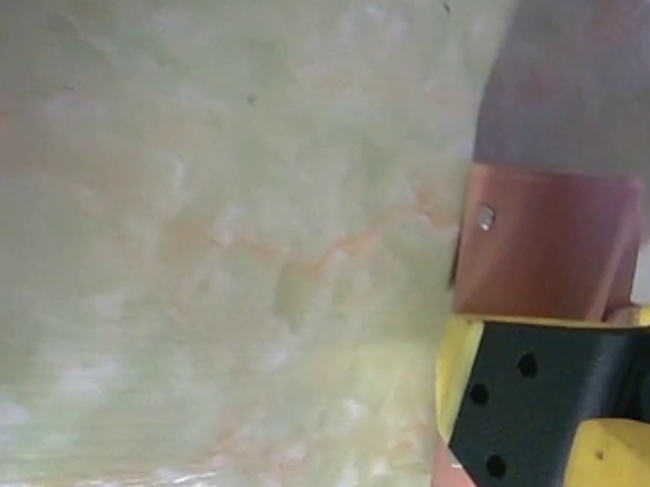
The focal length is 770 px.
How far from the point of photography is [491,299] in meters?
0.257

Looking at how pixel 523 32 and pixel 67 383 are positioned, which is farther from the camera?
pixel 523 32

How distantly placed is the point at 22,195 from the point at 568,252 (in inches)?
6.97

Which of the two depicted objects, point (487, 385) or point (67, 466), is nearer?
point (67, 466)

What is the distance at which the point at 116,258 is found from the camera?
0.185 metres

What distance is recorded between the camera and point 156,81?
0.184 metres

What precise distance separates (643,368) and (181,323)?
108 millimetres

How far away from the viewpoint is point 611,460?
0.093 metres

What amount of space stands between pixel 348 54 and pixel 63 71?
86 millimetres

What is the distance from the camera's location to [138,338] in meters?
0.192

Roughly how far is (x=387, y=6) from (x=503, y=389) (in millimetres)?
111

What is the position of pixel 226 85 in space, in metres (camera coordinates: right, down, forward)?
(-0.026, -0.041, 0.197)

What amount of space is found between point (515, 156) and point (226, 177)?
0.383ft

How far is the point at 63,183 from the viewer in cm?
17.3

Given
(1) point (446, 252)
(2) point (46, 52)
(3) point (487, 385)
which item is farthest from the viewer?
(1) point (446, 252)

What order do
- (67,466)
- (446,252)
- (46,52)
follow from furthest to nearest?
(446,252)
(67,466)
(46,52)

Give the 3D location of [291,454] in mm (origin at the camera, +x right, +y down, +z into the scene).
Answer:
(-10, 60, 230)

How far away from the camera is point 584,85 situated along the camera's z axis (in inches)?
11.54

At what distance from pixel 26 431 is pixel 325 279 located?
0.093m

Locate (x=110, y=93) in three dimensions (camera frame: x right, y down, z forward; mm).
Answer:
(-51, -36, 177)

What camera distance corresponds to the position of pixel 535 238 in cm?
26.0

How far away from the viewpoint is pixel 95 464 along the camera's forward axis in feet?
0.623

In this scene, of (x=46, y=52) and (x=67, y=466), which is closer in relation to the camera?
(x=46, y=52)
